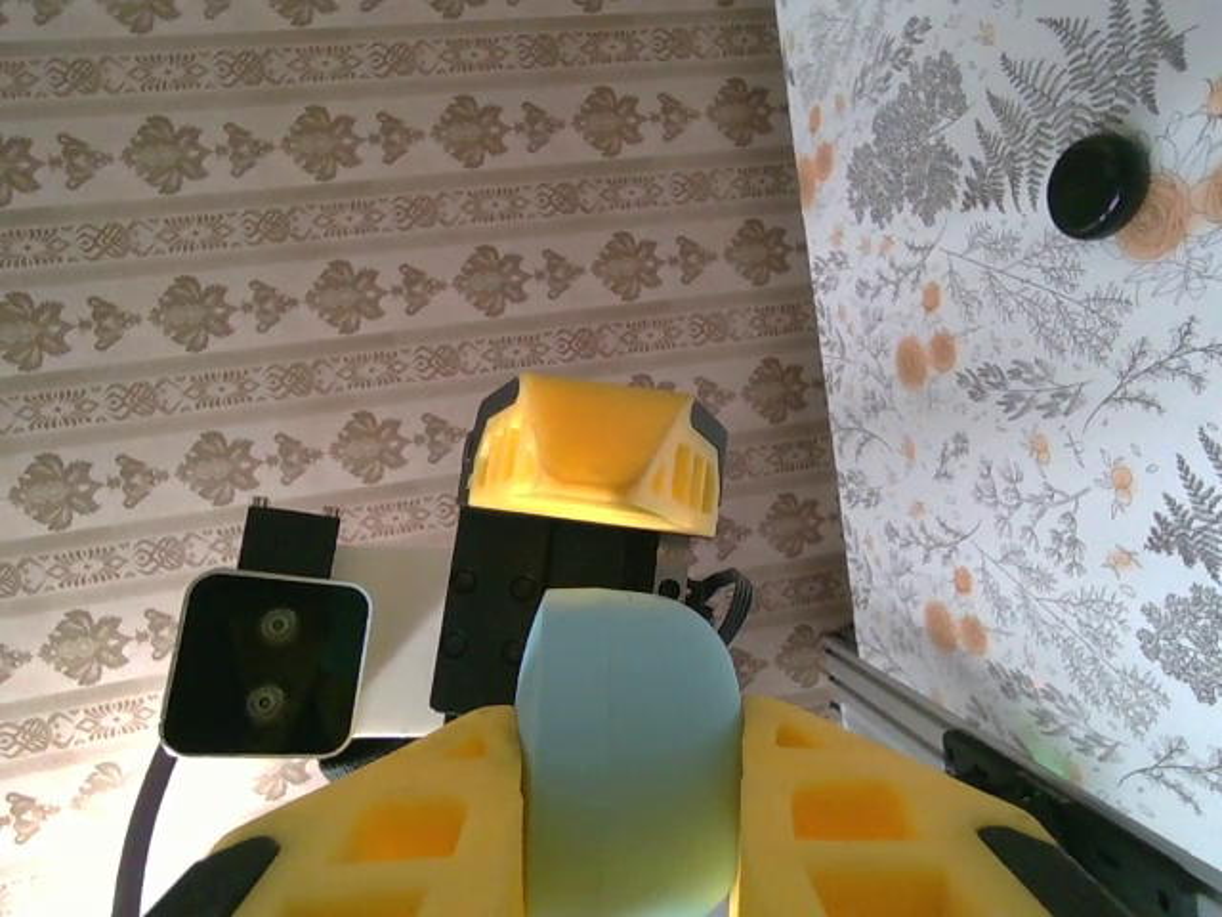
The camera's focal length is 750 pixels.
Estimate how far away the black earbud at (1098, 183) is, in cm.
34.3
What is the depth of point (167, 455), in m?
0.671
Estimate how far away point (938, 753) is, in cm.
59.7
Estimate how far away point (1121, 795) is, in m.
0.418
